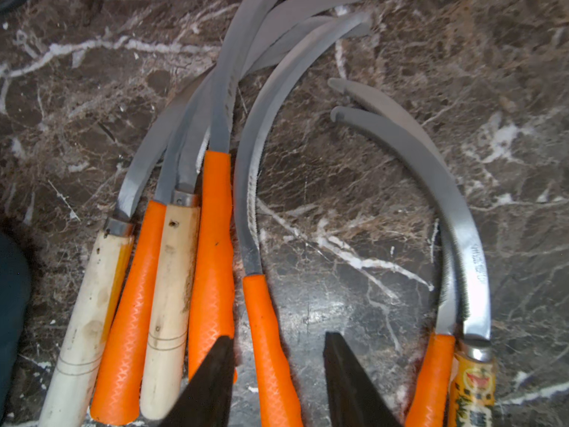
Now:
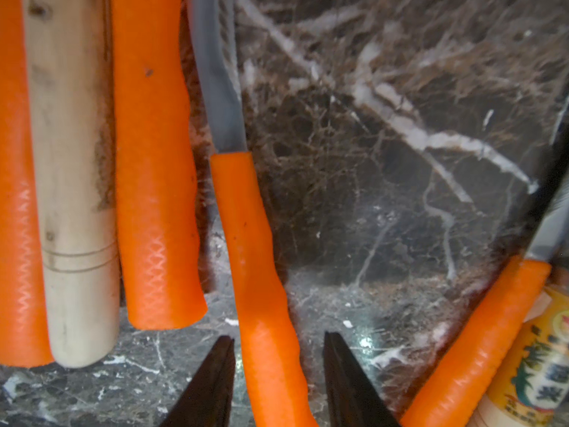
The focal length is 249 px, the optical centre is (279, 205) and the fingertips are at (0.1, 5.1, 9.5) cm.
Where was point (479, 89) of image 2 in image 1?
[383, 237]
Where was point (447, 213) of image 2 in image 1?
[384, 305]
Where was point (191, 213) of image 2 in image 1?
[230, 311]
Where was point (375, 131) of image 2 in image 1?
[332, 259]
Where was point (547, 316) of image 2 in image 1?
[460, 374]
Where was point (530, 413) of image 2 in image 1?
out of view
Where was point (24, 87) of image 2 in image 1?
[157, 252]
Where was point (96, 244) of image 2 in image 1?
[179, 332]
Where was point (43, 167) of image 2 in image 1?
[161, 291]
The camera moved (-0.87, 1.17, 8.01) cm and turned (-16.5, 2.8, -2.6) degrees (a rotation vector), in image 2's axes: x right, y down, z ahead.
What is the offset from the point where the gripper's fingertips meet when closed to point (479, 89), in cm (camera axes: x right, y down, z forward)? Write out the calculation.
Same point in image 1: (383, 237)
Lens distortion: small
Corrected for the turn = (383, 237) rotated by (16.5, -2.8, 2.6) degrees = (369, 169)
Parallax in x = 369 − 479 = -110 px
Pixels from centre = 369 − 279 = 90 px
Depth = (focal length × move right − pixels from centre × move ahead) / parallax = (249 × (-0.87) − 90 × 8.01) / (-110) = (-216.63 − 720.9) / (-110) = -937.53 / (-110) = 8.5 cm
Right of the camera ≈ 6.9 cm
Down from the camera ≈ -3.7 cm
From the fingertips = (right, down, depth) − fingertips = (6.9, -3.7, 8.5) − (0.1, 5.1, 9.5) = (6.8, -8.8, -1.0) cm
Between the fingers? no
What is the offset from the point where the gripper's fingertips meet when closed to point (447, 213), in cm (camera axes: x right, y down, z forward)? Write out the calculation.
Same point in image 1: (384, 305)
Lens distortion: small
Corrected for the turn = (384, 305) rotated by (16.5, -2.8, 2.6) degrees = (361, 231)
Parallax in x = 361 − 447 = -86 px
Pixels from centre = 361 − 279 = 82 px
Depth = (focal length × move right − pixels from centre × move ahead) / parallax = (249 × (-0.87) − 82 × 8.01) / (-86) = (-216.63 − 656.82) / (-86) = -873.45 / (-86) = 10.2 cm
Right of the camera = (x − centre x) × depth / focal length = (447 − 279) × 10.2 / 249 = 6.9 cm
Down from the camera = (y − centre y) × depth / focal length = (213 − 205) × 10.2 / 249 = 0.3 cm
From the fingertips = (right, down, depth) − fingertips = (6.9, 0.3, 10.2) − (0.1, 5.1, 9.5) = (6.8, -4.8, 0.7) cm
Between the fingers? no
